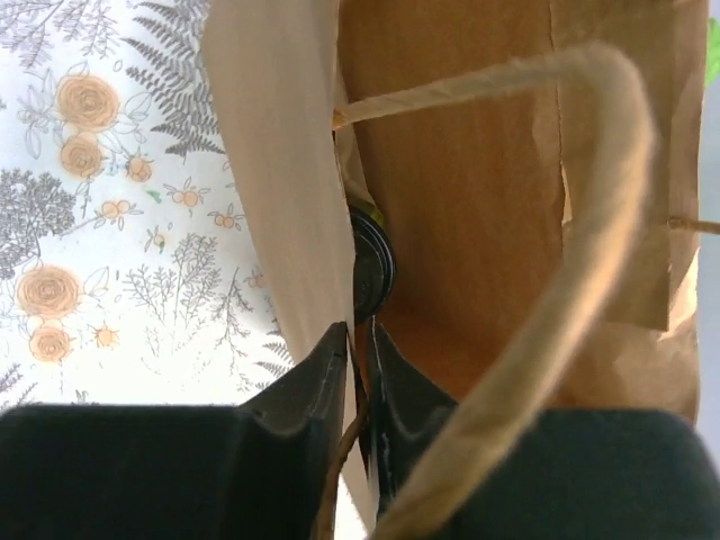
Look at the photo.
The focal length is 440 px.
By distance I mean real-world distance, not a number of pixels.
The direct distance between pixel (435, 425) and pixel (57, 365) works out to 40 centimeters.
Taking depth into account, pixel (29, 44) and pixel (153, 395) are 28 centimeters apart.
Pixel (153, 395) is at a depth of 38 centimeters.
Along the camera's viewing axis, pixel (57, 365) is 35 centimeters out.
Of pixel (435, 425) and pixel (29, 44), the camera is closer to pixel (435, 425).
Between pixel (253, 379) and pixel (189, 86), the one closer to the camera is pixel (189, 86).
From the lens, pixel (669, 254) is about 17 centimeters away.
